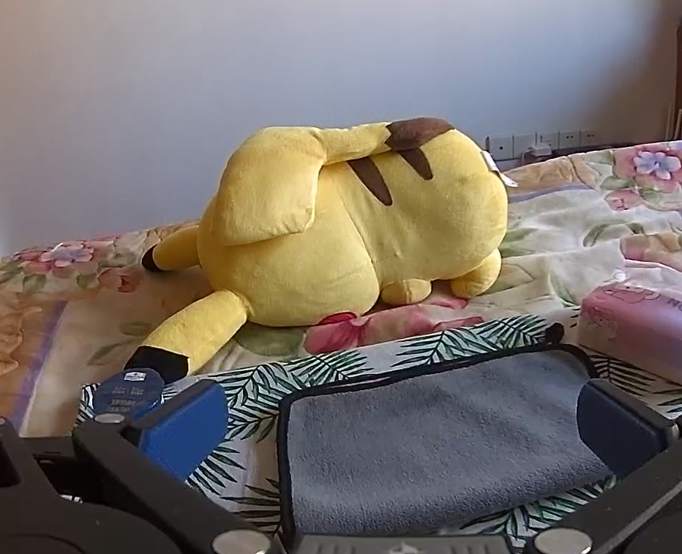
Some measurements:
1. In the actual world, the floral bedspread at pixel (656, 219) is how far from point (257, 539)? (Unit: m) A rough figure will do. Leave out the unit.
0.87
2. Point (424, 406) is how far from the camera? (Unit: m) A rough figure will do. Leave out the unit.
0.47
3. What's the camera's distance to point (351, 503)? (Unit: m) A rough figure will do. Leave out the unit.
0.37
